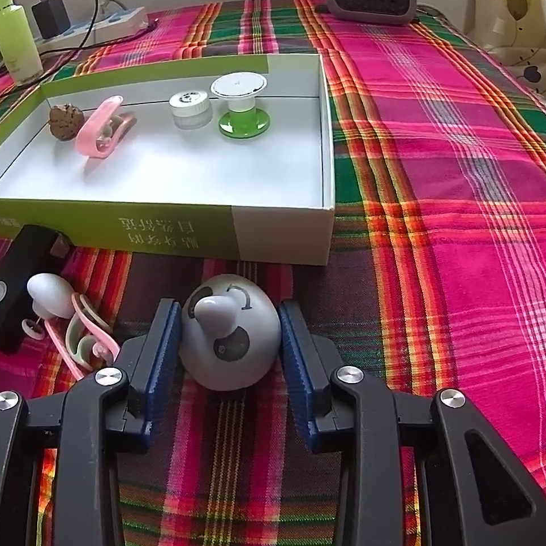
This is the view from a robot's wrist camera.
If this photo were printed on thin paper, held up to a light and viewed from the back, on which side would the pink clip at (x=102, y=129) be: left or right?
right

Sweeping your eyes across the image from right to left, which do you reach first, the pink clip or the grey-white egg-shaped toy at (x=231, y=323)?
the grey-white egg-shaped toy

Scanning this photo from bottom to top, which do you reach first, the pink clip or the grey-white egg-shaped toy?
the grey-white egg-shaped toy

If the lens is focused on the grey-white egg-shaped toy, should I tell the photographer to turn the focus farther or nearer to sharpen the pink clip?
farther

